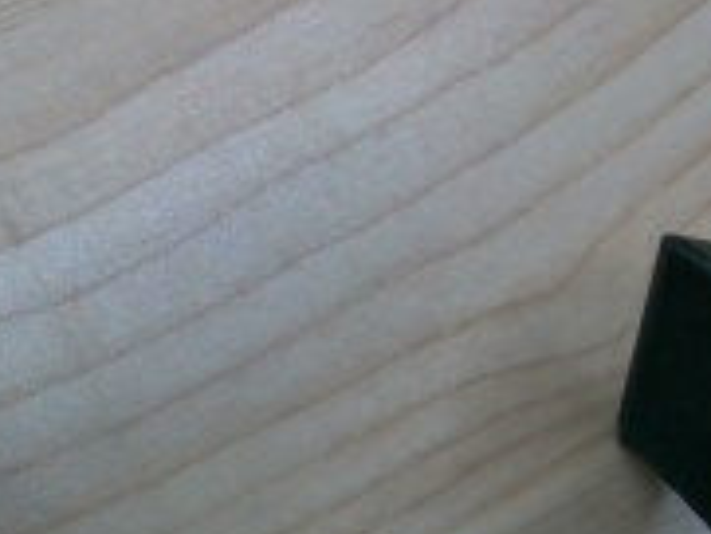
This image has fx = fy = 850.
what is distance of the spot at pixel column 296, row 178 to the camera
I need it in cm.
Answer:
The camera is 11.1 cm from the spot at pixel column 296, row 178.
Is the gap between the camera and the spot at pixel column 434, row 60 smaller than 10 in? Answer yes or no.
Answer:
Yes
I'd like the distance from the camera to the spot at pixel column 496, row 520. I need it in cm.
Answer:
Around 9.7 cm.
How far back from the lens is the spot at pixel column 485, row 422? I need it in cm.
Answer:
Roughly 10.2 cm from the viewpoint.
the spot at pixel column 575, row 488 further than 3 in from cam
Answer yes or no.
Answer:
Yes
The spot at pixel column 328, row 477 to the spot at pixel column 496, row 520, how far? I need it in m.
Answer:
I get 0.019 m.
